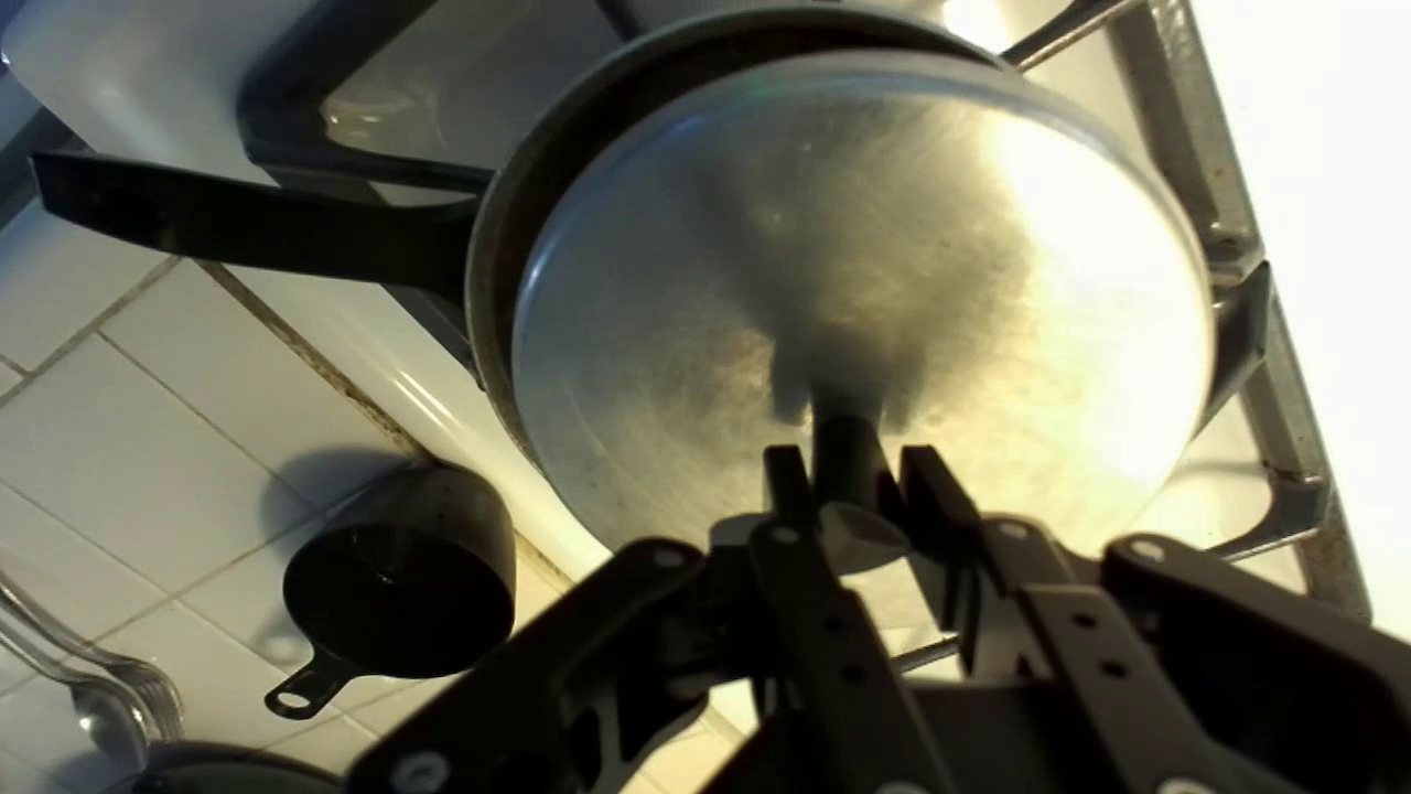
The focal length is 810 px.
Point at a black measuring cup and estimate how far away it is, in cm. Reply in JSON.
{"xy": [441, 529], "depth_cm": 31.2}
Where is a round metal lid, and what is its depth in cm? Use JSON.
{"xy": [684, 332], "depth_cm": 16.6}
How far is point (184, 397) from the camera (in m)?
0.33
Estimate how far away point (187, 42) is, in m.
0.25
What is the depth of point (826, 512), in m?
0.15
